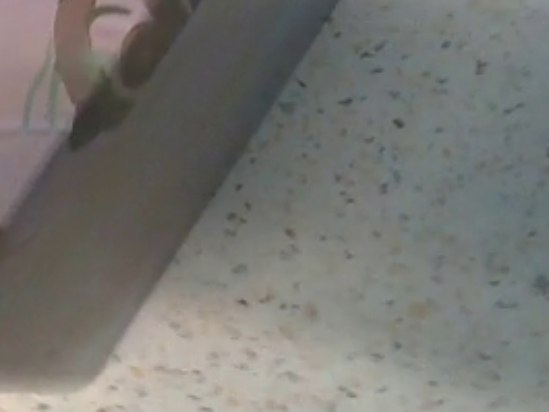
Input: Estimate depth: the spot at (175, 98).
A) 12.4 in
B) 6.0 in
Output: B)
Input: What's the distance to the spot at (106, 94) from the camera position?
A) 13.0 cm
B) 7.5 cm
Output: A)
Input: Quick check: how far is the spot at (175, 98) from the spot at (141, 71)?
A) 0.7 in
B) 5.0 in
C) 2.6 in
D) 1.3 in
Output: A)
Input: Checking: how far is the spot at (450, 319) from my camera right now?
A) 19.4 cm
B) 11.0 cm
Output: A)
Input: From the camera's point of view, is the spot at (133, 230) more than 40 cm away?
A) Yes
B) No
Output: B)
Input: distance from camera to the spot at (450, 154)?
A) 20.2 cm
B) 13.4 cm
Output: A)
